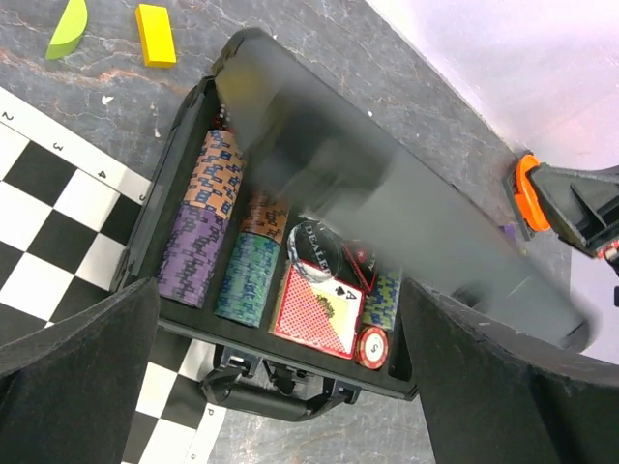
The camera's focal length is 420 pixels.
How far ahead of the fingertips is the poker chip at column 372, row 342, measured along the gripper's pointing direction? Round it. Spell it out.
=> Ten centimetres
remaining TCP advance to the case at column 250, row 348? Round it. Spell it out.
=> Six centimetres
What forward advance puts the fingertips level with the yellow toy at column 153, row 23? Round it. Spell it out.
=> Twenty-nine centimetres
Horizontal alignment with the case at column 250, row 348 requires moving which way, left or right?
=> Left
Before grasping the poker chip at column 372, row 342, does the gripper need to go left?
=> Nope
